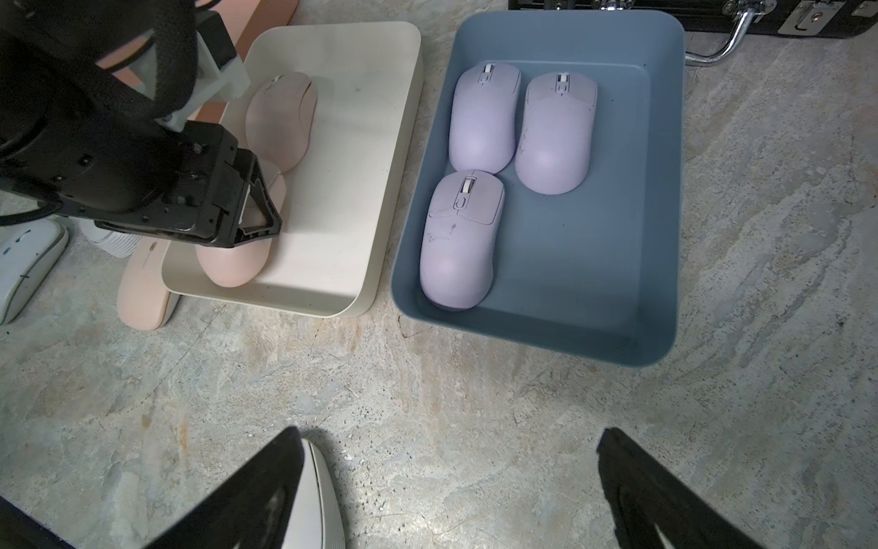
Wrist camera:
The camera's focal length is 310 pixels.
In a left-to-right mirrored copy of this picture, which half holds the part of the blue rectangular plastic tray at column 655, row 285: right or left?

Left.

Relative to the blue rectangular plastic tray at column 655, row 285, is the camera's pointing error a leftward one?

Yes.

